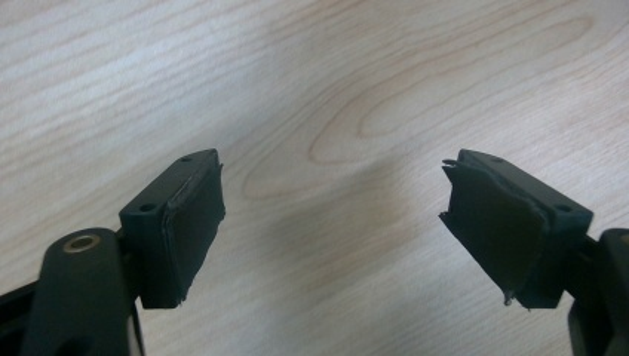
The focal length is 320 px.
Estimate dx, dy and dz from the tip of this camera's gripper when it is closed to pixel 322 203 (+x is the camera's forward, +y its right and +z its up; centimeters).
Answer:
(1.3, -0.7, -0.4)

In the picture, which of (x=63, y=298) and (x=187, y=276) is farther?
(x=187, y=276)

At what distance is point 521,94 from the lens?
12.7 centimetres

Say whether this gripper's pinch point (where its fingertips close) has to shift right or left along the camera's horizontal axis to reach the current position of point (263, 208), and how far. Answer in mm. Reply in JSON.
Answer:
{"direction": "left", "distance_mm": 30}

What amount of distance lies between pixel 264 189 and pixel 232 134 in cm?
2.5

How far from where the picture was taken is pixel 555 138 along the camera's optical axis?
127mm

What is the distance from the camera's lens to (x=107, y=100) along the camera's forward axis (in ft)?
0.412

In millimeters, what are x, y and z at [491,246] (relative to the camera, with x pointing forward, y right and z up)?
(85, 48, -19)

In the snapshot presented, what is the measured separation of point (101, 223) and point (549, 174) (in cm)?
17.7

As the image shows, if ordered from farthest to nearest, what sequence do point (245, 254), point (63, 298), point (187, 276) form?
point (245, 254), point (187, 276), point (63, 298)

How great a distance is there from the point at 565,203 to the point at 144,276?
9.6cm

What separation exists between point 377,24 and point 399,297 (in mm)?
108

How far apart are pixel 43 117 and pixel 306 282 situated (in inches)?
4.78

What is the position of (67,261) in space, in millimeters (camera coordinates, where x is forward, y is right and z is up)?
(63, -49, -17)

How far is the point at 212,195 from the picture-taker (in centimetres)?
9.7

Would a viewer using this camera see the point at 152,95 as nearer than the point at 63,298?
No

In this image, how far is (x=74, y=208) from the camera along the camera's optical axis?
12.4 centimetres

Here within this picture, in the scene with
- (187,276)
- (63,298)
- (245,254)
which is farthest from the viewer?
(245,254)

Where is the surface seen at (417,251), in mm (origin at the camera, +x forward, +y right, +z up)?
(125, 41, -29)

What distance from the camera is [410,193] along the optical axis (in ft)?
0.413

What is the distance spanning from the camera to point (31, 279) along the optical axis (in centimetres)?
12.3

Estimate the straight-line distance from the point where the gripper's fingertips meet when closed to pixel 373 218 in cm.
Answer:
2.0

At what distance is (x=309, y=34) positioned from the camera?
0.127 m

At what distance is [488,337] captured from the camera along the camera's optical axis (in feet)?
0.409

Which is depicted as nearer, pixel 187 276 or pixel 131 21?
pixel 187 276

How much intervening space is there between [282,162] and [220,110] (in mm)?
32

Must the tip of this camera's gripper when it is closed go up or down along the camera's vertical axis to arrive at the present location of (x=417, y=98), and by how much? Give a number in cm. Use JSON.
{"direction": "up", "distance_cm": 3.8}
